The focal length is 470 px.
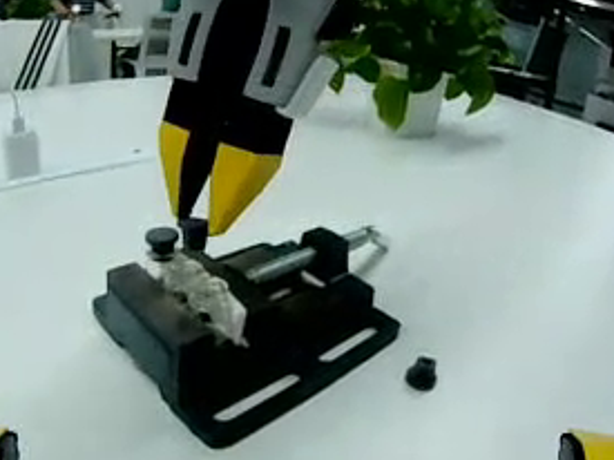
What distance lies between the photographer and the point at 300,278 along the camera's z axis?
0.296m

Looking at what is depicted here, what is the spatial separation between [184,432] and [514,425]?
0.176 meters

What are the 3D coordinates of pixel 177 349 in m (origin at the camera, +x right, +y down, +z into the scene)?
(-0.057, 0.052, 0.198)

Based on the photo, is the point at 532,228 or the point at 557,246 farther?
the point at 532,228

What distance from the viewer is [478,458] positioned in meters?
0.207

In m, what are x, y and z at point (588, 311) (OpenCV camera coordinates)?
(0.241, 0.068, 0.348)

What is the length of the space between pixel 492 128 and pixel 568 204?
49.4 cm

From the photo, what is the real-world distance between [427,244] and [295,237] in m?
0.122

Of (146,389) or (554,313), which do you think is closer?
(146,389)

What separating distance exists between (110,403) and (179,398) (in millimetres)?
39

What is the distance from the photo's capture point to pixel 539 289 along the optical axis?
14.72 inches

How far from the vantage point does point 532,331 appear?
1.032 feet

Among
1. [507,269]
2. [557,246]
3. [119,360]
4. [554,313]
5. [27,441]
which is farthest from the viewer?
[557,246]

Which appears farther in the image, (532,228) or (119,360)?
(532,228)

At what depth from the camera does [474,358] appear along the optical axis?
28.2 centimetres

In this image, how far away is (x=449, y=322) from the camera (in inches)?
12.41

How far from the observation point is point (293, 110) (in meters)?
0.194

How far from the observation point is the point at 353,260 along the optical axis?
383 millimetres

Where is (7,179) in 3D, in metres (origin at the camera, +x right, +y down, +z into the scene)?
(-0.324, -0.056, 0.438)

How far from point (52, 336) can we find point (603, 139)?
1.615 m

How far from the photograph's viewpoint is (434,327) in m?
0.309

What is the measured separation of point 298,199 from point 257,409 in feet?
0.961

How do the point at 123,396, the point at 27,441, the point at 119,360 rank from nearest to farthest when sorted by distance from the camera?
the point at 27,441, the point at 123,396, the point at 119,360
